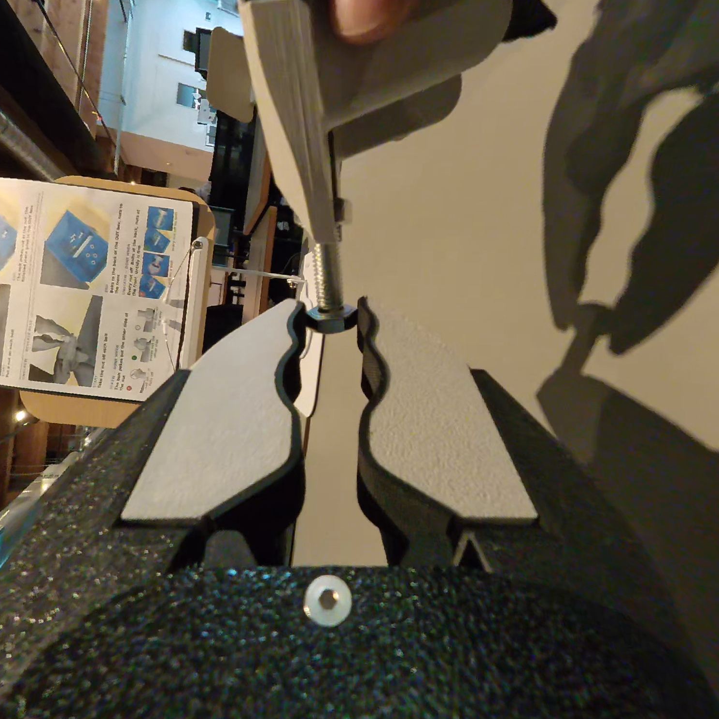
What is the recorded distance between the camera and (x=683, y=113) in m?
0.13

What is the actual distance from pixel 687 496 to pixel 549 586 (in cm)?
9.7

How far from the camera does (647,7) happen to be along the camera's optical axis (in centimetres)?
14.5

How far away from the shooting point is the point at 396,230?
0.32 m

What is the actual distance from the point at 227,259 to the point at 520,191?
305.7 cm

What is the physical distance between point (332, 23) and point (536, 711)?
12.0cm

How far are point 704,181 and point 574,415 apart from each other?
88 mm

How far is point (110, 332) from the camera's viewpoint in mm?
509

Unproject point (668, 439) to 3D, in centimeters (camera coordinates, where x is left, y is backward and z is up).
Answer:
(-9.6, -13.3, -2.4)

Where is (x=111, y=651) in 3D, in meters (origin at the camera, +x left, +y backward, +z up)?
(0.029, -0.045, -0.034)

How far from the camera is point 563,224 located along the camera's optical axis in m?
0.17

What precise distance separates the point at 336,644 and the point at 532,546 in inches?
1.34

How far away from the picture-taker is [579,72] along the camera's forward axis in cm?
17.0

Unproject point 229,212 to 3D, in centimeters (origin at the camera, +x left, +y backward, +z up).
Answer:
(80.0, -222.8, 89.2)

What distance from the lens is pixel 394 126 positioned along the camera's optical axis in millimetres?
132

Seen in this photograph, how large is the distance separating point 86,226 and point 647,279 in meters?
0.61

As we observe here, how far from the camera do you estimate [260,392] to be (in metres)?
0.09

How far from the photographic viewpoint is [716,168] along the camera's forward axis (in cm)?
12.4
